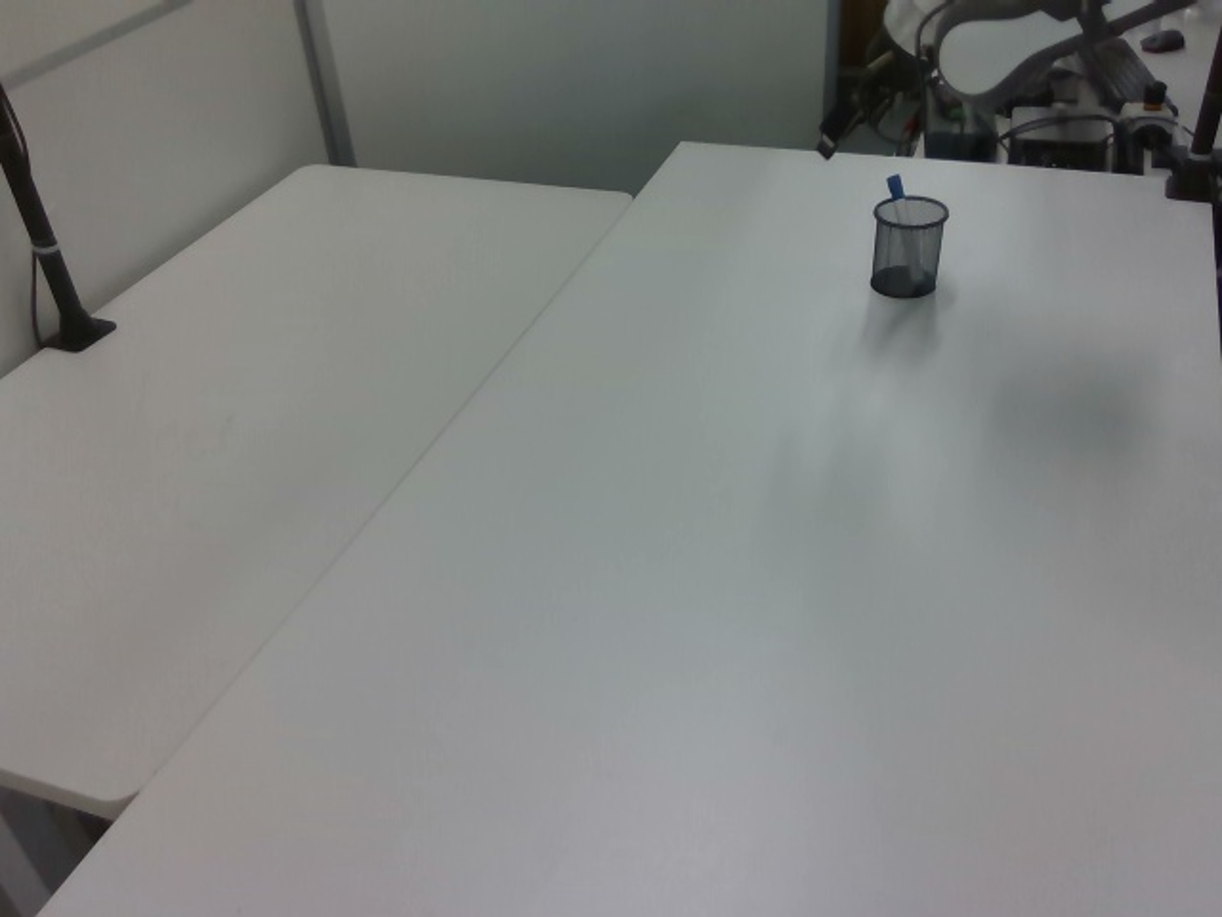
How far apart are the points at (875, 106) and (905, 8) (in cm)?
13.0
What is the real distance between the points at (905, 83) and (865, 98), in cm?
4.6
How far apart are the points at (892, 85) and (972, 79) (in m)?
0.190
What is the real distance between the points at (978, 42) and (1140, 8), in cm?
13.8
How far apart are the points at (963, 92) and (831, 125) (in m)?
0.228
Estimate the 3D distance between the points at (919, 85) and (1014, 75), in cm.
21.2
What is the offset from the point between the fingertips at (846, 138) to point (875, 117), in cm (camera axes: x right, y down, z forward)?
3.6, -2.7, 0.9
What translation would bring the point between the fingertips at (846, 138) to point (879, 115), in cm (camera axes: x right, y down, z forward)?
3.9, -2.8, 0.4
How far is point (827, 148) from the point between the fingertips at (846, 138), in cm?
6.0
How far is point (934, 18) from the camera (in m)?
1.164
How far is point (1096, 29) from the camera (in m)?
0.993
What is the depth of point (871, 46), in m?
1.253
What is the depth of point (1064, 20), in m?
1.002
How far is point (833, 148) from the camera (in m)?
1.334
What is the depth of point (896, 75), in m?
1.240
